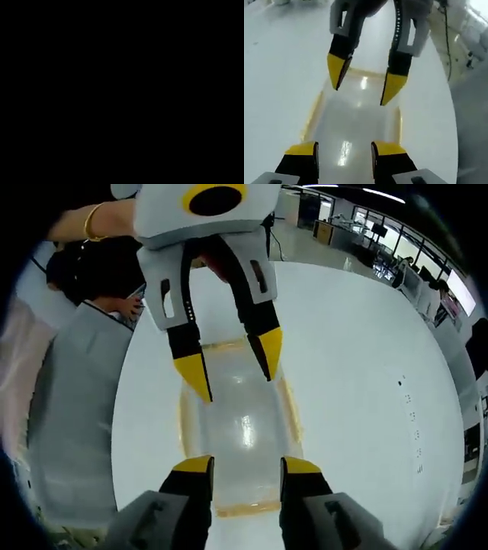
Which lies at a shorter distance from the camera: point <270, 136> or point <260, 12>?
Point <270, 136>
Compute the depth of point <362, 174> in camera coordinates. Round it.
18 cm
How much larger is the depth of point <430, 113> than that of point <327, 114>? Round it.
4 cm
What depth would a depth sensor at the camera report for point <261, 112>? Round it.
19 cm
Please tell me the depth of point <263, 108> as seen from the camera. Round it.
20 cm
